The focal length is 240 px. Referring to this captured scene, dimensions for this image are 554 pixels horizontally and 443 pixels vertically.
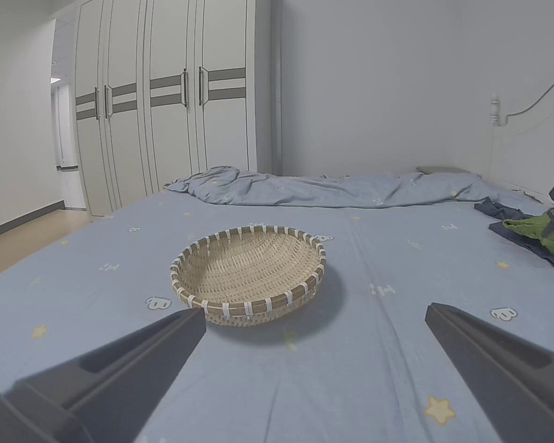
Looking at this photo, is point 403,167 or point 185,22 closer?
point 185,22

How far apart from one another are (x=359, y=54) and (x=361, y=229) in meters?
1.59

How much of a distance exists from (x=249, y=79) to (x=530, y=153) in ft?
5.37

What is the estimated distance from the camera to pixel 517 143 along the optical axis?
2.889ft

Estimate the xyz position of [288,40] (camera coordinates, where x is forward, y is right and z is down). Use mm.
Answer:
(1564, 52, -1389)

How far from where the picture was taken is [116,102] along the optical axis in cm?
143.9

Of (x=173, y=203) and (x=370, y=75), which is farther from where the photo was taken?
(x=370, y=75)

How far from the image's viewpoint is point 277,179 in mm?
1107

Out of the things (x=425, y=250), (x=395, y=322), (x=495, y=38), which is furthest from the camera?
(x=495, y=38)

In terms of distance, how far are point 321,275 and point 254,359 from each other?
0.508 ft

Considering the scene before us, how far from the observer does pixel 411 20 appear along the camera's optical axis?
1324 mm

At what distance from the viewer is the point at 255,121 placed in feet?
4.49

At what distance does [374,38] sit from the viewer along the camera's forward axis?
144.5cm

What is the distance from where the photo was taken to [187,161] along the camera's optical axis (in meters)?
1.52

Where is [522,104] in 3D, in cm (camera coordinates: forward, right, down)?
(78.5, 130.7, -60.7)

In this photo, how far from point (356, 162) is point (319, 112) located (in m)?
0.49

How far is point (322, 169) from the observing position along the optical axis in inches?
74.18

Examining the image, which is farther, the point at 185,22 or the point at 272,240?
the point at 185,22

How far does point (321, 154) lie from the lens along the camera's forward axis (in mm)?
1846

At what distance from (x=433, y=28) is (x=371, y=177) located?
5.159 ft

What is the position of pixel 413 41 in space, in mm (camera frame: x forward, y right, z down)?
(1389, 1043, -1420)

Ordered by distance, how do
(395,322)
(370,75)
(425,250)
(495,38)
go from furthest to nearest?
(370,75), (495,38), (425,250), (395,322)

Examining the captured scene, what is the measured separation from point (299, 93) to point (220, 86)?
67.1 cm
